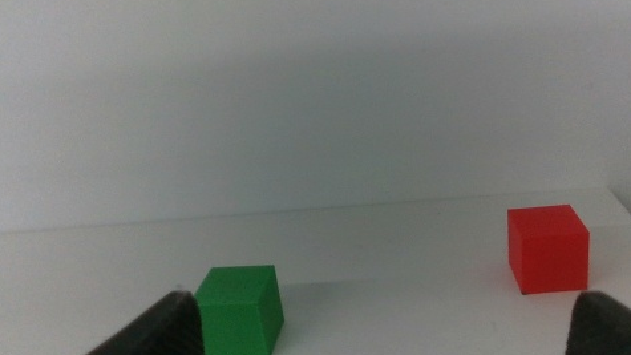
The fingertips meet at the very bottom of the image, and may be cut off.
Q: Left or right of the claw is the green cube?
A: Left.
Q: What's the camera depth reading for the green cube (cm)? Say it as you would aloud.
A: Forty-one centimetres.
